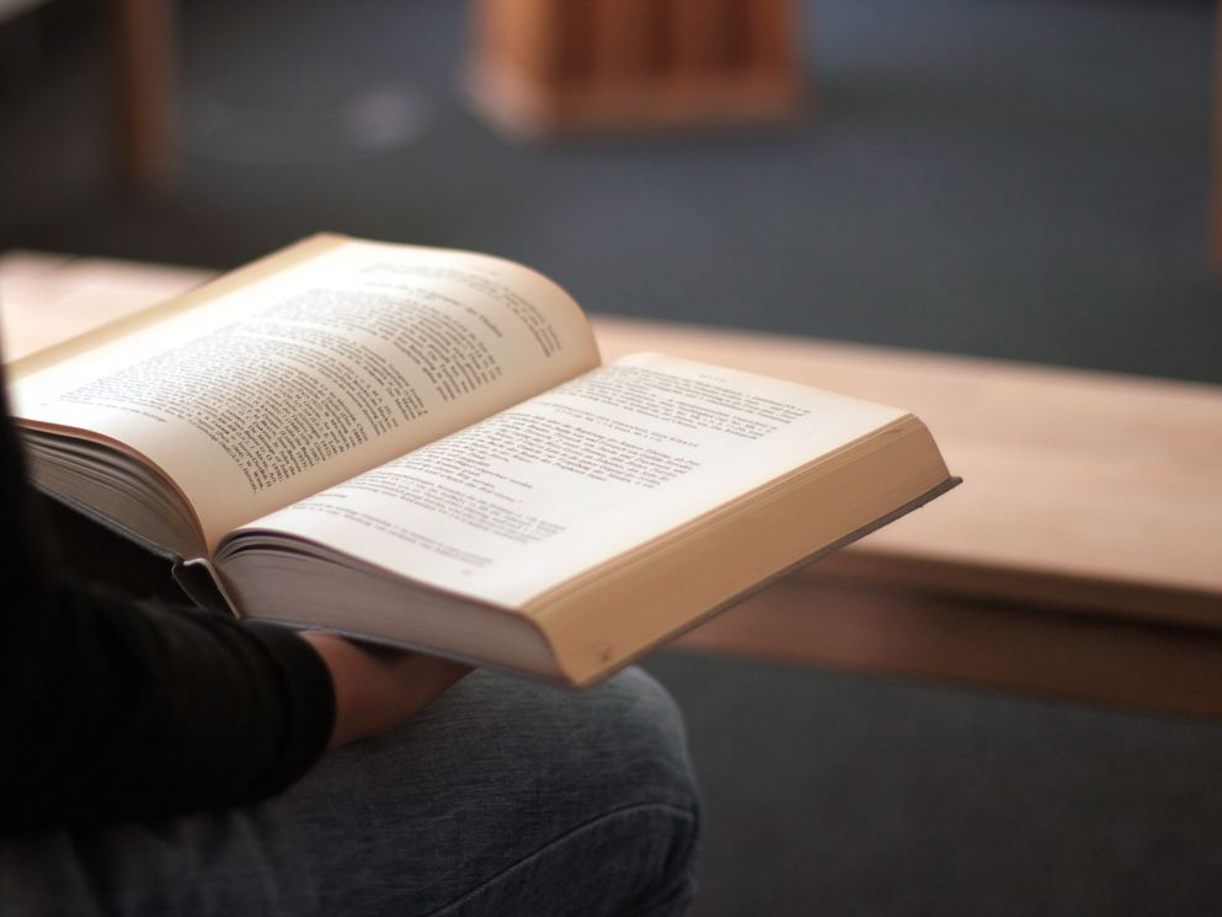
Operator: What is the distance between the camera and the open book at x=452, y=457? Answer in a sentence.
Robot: I'd say 869 mm.
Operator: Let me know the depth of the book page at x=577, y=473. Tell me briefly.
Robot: Close to 849 mm.
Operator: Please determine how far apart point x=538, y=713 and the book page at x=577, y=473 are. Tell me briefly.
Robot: Just about 111 mm.
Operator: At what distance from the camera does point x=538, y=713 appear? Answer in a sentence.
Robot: I'd estimate 920 mm.
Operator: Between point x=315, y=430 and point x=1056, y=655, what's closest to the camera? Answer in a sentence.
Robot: Point x=315, y=430 is the nearer one.
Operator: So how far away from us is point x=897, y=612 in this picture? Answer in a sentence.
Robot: Its depth is about 1087 mm.
